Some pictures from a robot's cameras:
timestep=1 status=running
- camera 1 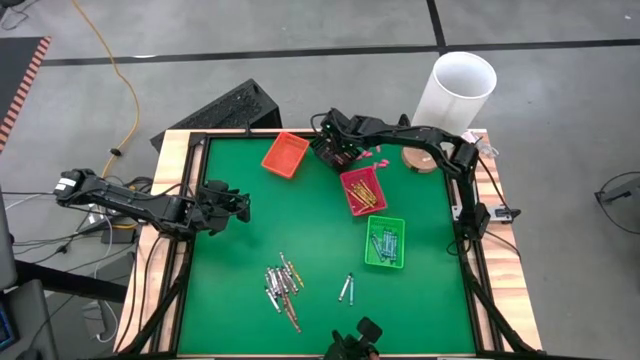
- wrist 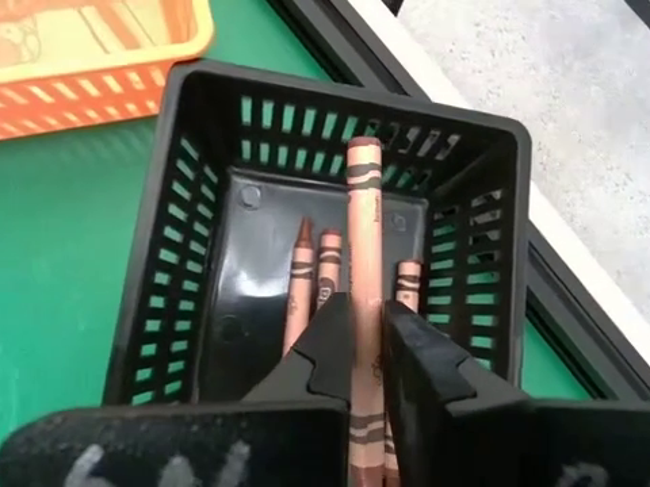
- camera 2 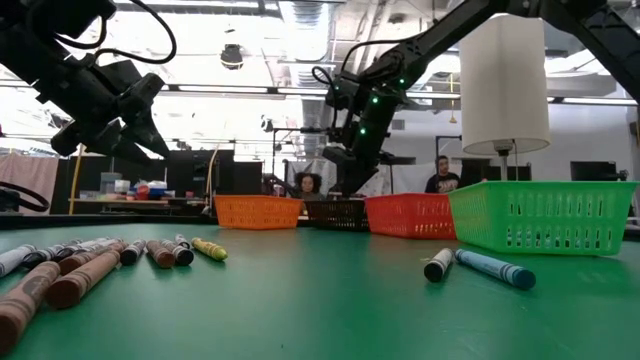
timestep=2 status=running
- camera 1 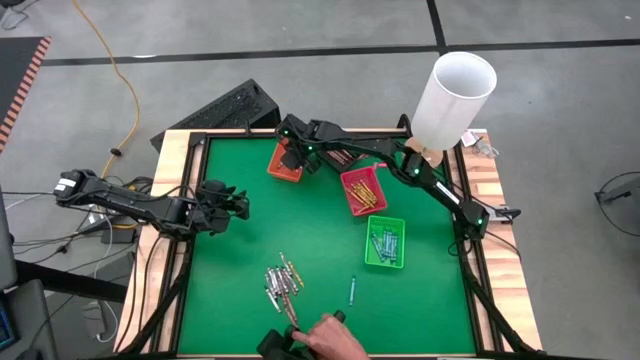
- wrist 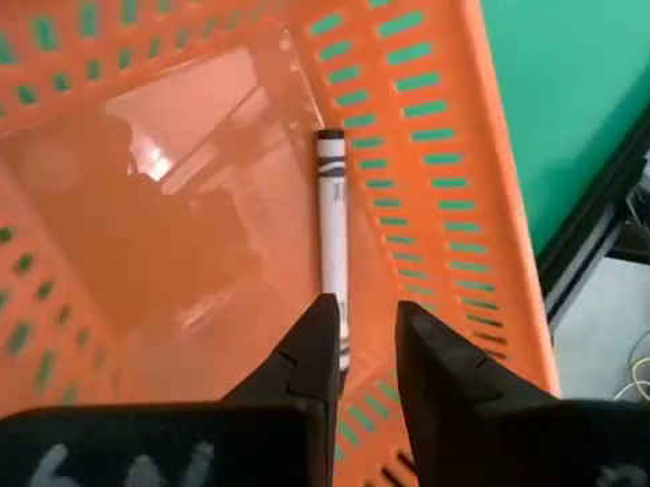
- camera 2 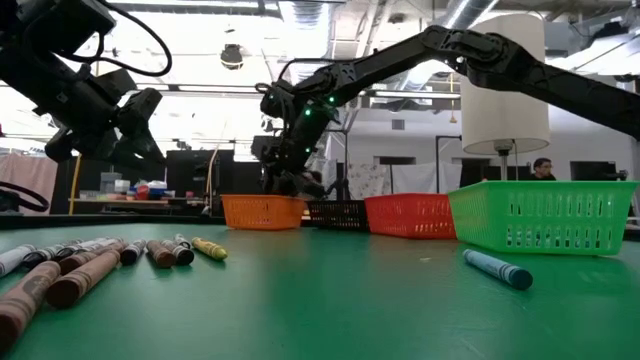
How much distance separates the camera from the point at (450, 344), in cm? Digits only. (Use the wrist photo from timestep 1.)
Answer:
7.8
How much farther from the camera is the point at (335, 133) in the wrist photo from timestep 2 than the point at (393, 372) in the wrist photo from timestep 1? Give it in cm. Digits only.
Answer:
5.3
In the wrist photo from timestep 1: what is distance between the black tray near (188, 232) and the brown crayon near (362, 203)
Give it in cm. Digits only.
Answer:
6.8
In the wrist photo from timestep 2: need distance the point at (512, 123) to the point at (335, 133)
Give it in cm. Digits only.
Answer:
10.4
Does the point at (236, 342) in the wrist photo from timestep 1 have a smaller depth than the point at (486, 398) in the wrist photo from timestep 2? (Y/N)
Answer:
N
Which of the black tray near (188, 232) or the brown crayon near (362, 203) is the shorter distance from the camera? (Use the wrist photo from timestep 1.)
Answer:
brown crayon
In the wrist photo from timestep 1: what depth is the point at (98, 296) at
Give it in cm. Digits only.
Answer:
17.2
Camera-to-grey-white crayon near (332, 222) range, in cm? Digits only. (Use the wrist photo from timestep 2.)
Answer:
15.1
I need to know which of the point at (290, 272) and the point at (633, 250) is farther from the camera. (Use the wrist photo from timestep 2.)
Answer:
point at (633, 250)
